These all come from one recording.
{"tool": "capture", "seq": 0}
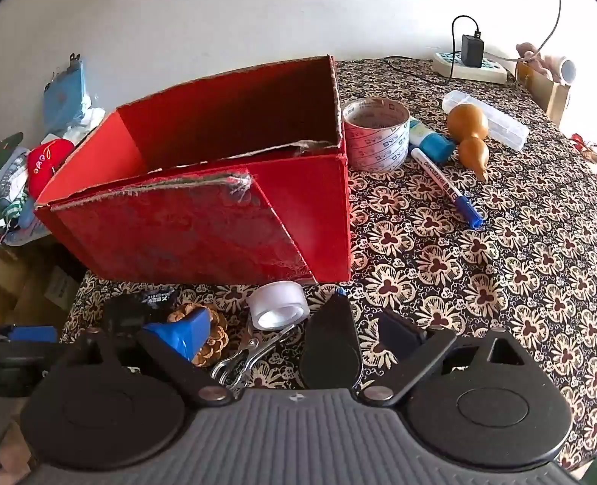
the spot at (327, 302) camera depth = 8.4 inches.
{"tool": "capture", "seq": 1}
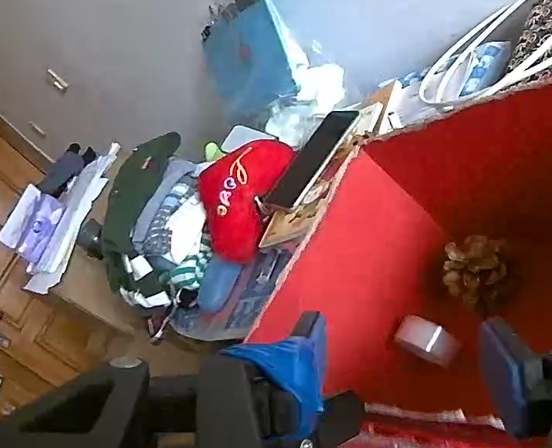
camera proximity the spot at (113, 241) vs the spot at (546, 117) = The spot at (546, 117).
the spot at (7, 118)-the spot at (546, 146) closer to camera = The spot at (546, 146).
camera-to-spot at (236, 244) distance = 30.9 inches.
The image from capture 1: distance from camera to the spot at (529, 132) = 11.6 inches.
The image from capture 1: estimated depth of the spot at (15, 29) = 61.5 inches.
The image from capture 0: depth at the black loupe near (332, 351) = 7.3 inches.
